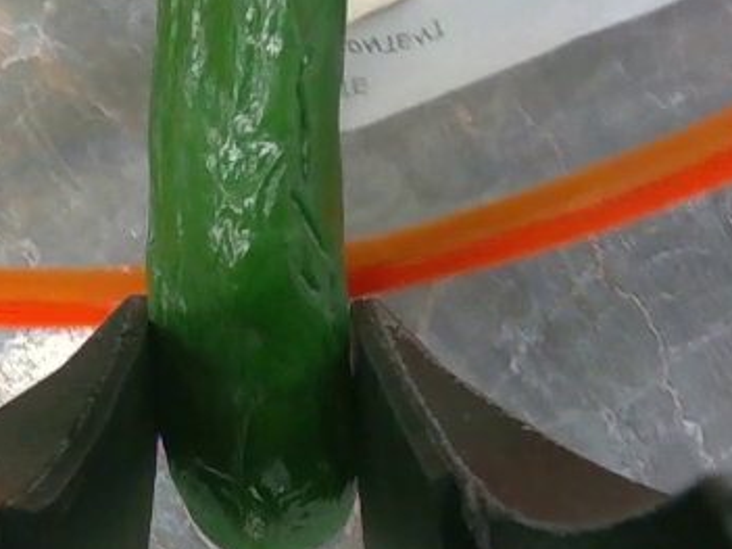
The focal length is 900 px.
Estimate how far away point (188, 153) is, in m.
0.122
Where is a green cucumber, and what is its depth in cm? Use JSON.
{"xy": [249, 303], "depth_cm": 12.2}
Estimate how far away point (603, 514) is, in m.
0.067
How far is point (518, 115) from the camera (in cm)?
21.1
